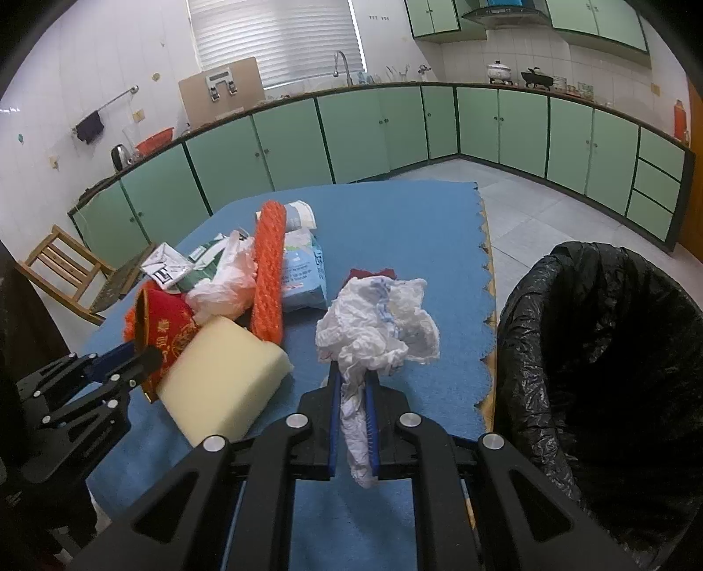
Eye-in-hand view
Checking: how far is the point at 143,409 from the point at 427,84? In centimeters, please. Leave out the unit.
256
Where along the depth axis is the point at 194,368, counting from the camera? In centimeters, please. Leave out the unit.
17
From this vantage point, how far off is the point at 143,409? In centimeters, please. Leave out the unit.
19
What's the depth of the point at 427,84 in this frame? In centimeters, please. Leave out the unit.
167
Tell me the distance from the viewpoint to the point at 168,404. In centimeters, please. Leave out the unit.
15
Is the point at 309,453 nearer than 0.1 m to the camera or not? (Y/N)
Y
